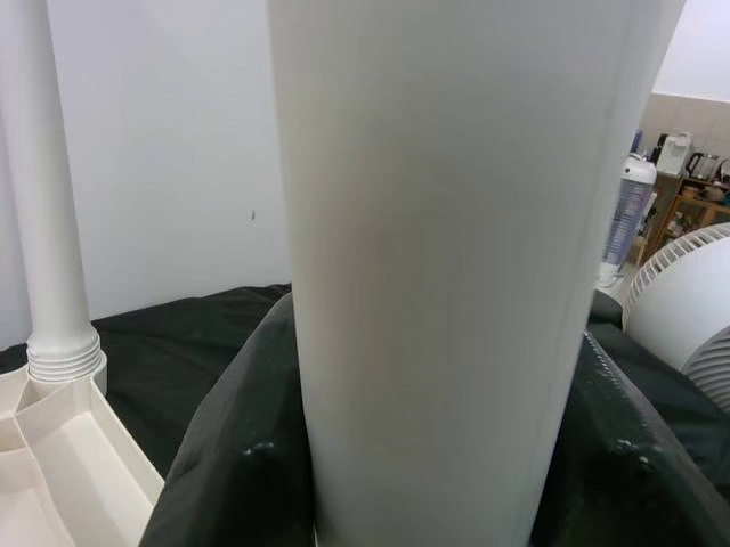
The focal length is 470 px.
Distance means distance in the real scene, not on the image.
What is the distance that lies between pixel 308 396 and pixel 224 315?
0.611m

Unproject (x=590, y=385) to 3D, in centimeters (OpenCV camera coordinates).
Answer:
(2.9, 1.5, 6.2)

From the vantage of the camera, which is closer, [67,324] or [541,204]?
[541,204]

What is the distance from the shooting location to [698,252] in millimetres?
627

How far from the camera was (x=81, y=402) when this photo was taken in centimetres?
38.8

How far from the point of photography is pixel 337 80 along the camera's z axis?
0.050 m

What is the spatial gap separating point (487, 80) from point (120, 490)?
1.407 ft

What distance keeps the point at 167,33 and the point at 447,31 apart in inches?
20.74

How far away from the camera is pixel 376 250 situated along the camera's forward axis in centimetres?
5.5

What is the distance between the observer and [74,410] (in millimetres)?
394

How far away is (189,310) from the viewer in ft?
1.970

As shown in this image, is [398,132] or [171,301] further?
[171,301]

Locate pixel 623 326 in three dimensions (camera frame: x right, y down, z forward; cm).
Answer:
(39.6, 7.9, 72.2)

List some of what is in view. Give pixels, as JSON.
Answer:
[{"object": "white fan", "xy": [684, 308]}]

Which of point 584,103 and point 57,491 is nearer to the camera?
point 584,103

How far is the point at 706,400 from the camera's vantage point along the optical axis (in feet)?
1.952

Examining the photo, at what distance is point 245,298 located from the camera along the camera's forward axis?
0.666 m

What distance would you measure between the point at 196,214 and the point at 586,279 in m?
0.559
